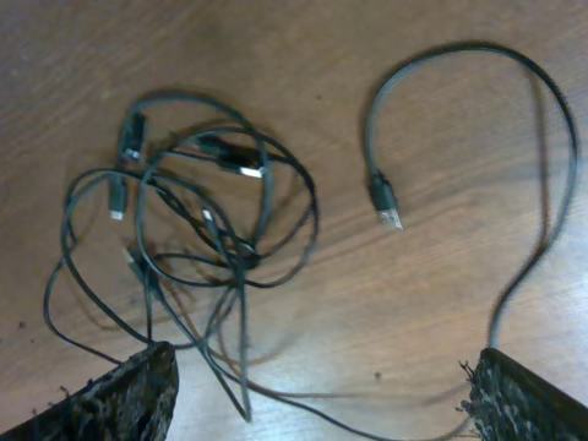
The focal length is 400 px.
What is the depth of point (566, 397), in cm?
6.9
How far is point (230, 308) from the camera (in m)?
0.313
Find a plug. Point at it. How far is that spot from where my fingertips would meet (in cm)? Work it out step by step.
Where the fingertips would meet: pixel (329, 365), depth ~ 9.5 cm
Plug: pixel (380, 190), depth ~ 24.2 cm
Forward = object depth - fingertip depth = 24.2 - 9.5 = 14.7 cm
Right of the fingertips ~ 3.1 cm
Down from the fingertips ~ -5.2 cm
Total distance = sqrt(forward**2 + right**2 + down**2) = sqrt(14.7**2 + 3.1**2 + (-5.2)**2) = 15.9 cm
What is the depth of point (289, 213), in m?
0.271
